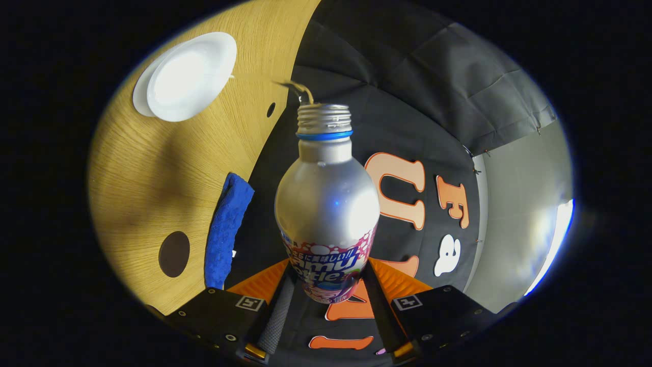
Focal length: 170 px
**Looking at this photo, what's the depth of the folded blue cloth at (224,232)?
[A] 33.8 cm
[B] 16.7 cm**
A

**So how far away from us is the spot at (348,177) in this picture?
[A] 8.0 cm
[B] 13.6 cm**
A

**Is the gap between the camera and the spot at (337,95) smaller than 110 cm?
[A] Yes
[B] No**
A

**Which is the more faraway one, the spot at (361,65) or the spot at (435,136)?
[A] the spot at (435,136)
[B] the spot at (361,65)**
A

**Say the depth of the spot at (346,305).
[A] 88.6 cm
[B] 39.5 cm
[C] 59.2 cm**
B

